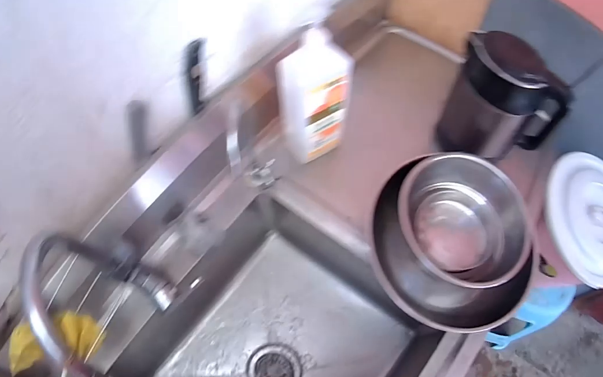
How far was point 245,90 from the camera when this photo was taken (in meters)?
0.66

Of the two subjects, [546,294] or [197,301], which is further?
[546,294]

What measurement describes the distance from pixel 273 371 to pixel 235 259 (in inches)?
10.22

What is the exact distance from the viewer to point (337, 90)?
0.55m

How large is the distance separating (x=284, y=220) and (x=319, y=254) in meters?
0.11

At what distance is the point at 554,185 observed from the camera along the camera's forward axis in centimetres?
66.5

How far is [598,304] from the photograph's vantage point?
1.30 metres

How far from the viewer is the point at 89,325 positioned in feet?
1.33

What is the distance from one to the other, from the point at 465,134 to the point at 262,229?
46.7cm

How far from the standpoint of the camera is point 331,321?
2.402 ft

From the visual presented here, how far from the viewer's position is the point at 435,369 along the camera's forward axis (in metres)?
0.50

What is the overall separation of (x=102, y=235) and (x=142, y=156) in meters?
0.14

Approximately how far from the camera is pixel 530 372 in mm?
1207

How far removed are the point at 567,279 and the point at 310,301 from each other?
2.634 feet

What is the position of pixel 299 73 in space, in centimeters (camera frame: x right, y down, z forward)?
(-0.4, -17.1, 50.8)

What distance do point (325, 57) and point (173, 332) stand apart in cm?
64.6

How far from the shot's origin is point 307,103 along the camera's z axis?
0.54 m

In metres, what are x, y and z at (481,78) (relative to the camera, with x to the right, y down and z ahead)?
(0.311, -0.194, 0.538)

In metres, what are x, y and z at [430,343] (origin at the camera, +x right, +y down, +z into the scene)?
(0.281, 0.338, 0.686)
